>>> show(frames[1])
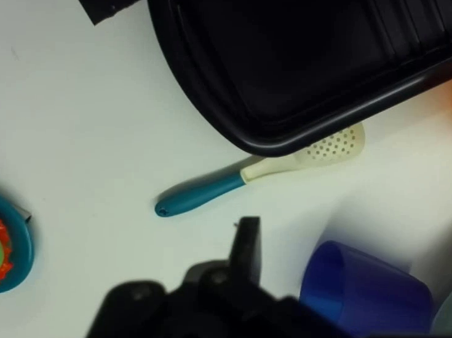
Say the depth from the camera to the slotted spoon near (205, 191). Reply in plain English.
The slotted spoon near (205, 191) sits about 33.0 cm away.
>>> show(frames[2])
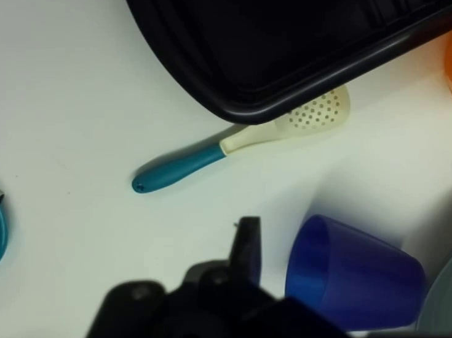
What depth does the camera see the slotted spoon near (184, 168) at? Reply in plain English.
Somewhere near 31.6 cm.
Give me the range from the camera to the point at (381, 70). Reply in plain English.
About 28.5 cm.
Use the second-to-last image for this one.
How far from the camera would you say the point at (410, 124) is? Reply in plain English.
Estimated at 30.2 cm.
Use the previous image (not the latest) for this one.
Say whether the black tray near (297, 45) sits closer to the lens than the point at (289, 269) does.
yes
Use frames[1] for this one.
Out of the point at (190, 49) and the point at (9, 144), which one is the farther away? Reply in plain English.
It's the point at (9, 144).
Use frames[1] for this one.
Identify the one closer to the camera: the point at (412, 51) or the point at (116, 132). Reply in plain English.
The point at (412, 51) sits closer.
